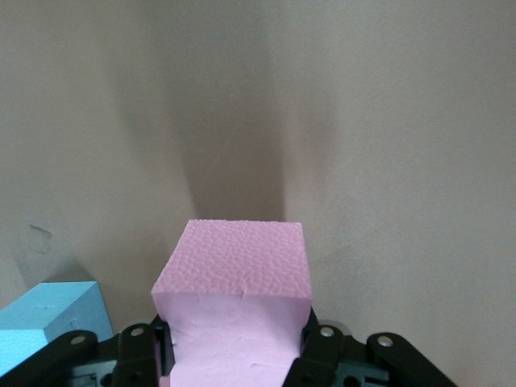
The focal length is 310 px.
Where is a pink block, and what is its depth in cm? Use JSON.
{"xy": [231, 292], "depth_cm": 11.5}
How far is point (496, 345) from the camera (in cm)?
23.3
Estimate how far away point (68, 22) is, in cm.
20.7
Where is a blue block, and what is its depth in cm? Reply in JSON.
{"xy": [52, 310], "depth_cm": 23.5}
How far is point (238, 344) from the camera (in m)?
0.126
